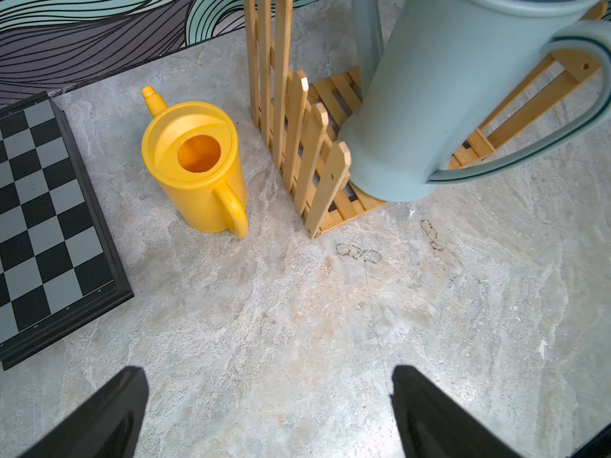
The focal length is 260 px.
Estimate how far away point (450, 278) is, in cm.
32.9
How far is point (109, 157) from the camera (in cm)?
38.5
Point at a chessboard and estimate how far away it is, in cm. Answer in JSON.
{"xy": [41, 274], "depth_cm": 29.4}
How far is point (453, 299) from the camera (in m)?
0.320
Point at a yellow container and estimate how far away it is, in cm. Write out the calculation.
Position in the image: (189, 148)
Opposite edges: (148, 169), (238, 154)
Apparent size = sqrt((238 - 148)^2 + (169 - 154)^2) = 91 px
Actual size ≈ 8.6 cm
Depth = focal length * actual size / apparent size = 260 * 8.6 / 91 = 24.6 cm
